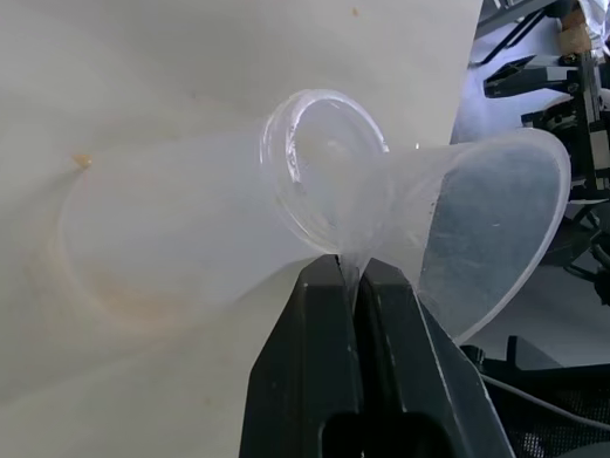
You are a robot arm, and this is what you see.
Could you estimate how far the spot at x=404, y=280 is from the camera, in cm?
roughly 7.9cm
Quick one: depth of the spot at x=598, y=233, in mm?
roughly 380mm
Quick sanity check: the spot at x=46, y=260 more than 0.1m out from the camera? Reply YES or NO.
YES
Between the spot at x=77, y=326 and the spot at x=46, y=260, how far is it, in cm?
roughly 2.9cm
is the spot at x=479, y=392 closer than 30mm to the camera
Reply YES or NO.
NO
